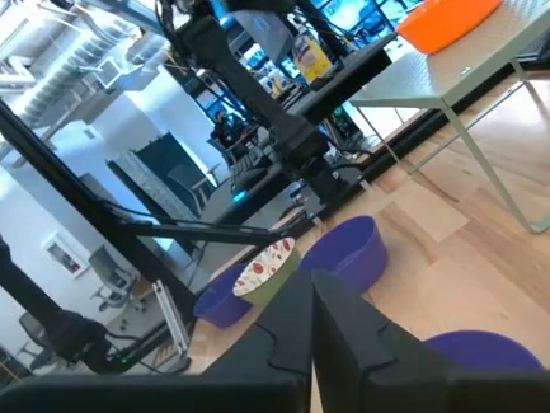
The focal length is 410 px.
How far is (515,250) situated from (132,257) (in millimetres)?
650

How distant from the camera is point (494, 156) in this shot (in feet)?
1.703

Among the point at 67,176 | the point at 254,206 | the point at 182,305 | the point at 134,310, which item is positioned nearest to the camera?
the point at 67,176

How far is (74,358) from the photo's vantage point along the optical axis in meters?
0.822

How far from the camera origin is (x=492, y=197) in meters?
0.454

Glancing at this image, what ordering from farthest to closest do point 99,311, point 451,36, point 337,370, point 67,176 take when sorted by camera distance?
point 99,311 > point 67,176 > point 451,36 > point 337,370

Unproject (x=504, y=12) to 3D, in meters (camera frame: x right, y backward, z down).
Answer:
(0.221, -0.401, -0.187)

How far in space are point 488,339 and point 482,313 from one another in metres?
0.081

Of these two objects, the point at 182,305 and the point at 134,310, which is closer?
the point at 182,305

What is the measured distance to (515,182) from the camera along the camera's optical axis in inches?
17.63

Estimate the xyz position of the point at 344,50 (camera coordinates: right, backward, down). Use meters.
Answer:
(0.251, -1.507, -0.562)

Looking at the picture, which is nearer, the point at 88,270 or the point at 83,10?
the point at 83,10

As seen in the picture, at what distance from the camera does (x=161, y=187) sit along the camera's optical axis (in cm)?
444.9

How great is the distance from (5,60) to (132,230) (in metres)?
3.937

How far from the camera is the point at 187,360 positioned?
0.671 metres

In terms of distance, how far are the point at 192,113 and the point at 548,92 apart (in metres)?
4.228

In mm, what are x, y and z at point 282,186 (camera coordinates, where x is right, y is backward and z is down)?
(20, -1125, -54)

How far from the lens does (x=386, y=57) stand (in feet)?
3.617

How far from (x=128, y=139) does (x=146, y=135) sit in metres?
0.184

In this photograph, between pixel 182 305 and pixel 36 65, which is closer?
pixel 182 305

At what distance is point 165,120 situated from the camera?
4.418 m

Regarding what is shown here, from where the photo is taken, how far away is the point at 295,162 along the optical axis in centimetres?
72.8

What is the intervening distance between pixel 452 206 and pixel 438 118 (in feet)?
0.946
